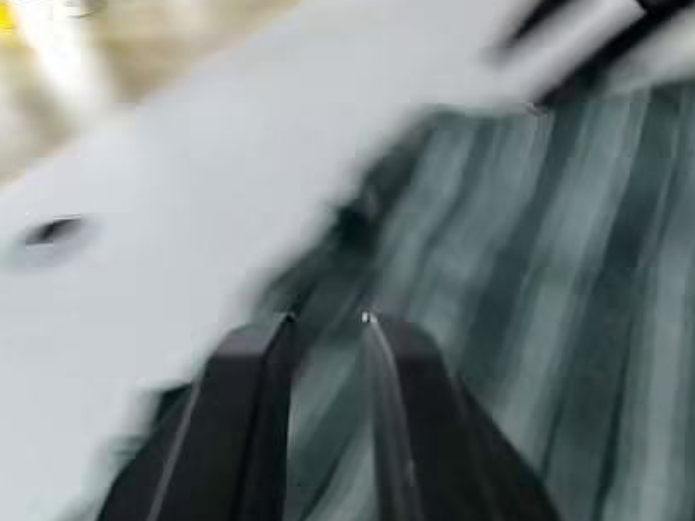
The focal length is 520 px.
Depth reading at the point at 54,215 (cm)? 34.2
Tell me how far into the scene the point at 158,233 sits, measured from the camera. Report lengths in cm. 30.2
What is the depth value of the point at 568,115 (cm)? 29.7
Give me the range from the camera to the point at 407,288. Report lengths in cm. 22.5
